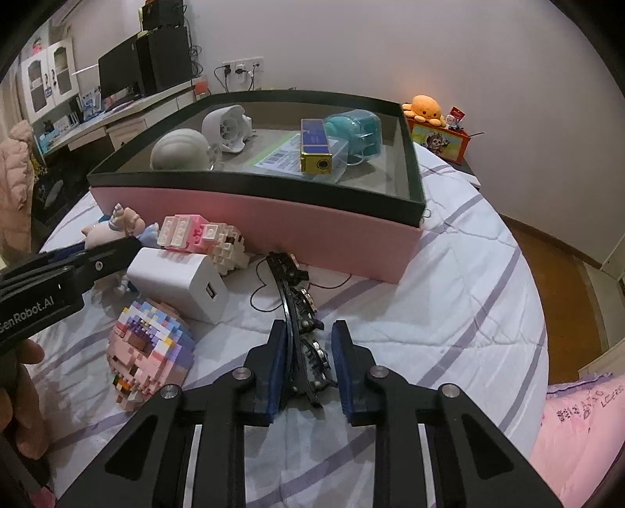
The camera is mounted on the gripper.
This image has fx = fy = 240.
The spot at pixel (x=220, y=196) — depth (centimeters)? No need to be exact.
12
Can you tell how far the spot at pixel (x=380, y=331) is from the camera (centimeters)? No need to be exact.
12
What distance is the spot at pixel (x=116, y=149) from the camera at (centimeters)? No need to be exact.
81
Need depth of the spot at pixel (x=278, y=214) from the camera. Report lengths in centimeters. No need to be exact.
12
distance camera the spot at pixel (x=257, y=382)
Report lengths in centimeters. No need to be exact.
7
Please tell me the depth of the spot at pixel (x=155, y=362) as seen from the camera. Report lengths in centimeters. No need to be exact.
9
